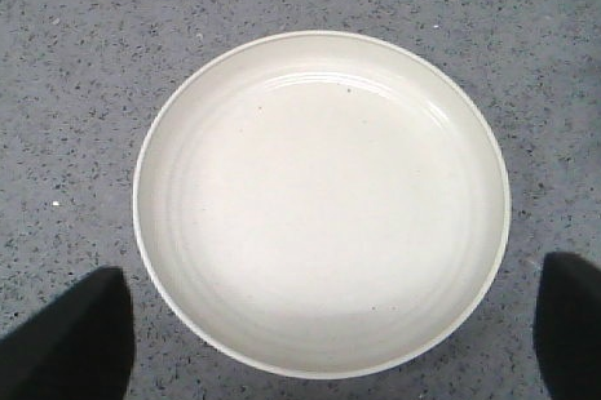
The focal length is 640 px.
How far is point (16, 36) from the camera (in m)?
0.401
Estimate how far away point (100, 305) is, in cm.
10.4
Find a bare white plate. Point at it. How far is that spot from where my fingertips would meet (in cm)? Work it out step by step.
Where the fingertips would meet: at (333, 302), depth ≈ 12.0 cm
Bare white plate: at (323, 200), depth ≈ 34.5 cm
Forward = object depth - fingertip depth = 34.5 - 12.0 = 22.5 cm
Right of the fingertips ≈ -0.5 cm
Down from the fingertips ≈ 0.2 cm
Total distance = sqrt(forward^2 + right^2 + down^2) = sqrt(22.5^2 + (-0.5)^2 + 0.2^2) = 22.5 cm
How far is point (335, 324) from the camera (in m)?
0.314
